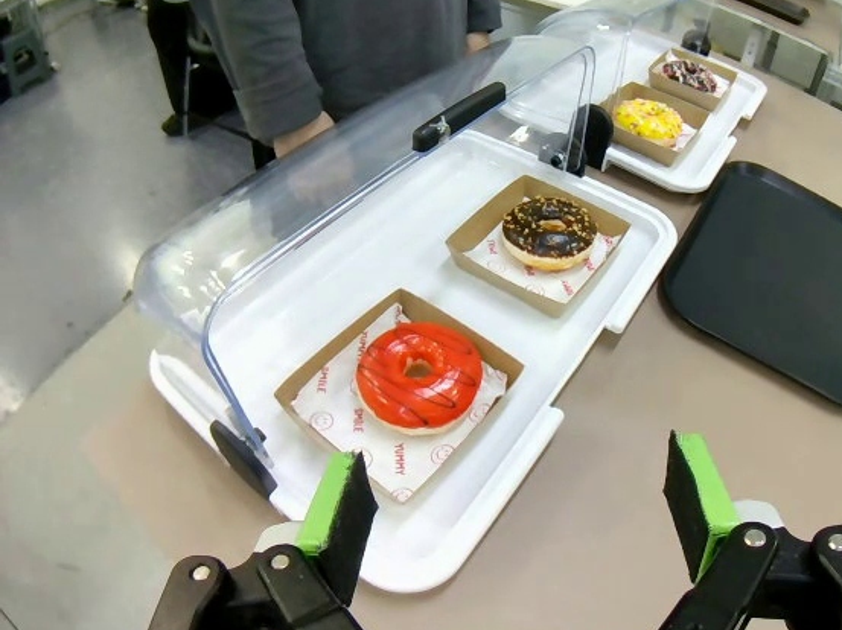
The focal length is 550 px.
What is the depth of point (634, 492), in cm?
38.9
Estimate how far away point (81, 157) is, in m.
2.010
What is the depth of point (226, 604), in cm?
8.3
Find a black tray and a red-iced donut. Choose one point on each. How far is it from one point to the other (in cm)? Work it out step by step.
Black tray: pixel (777, 270), depth ≈ 56.8 cm
Red-iced donut: pixel (421, 372), depth ≈ 41.2 cm
Difference in the image plane ≈ 38.9 cm
Depth difference = 56.8 - 41.2 = 15.6 cm
Straight-line distance = √(difference in the image plane² + depth difference²) = √(38.9² + 15.6²) = 41.9 cm
